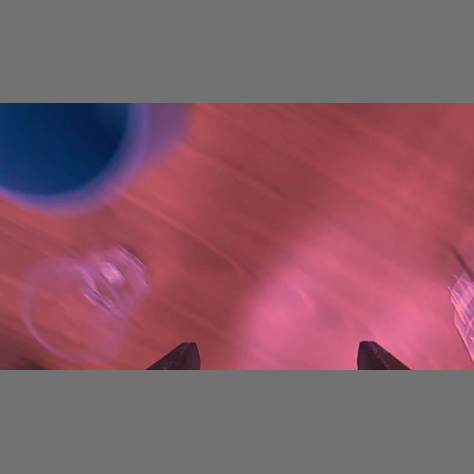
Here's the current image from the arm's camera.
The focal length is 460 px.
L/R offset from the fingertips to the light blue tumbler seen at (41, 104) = left: 0.126 meters
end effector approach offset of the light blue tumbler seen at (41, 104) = 0.150 meters
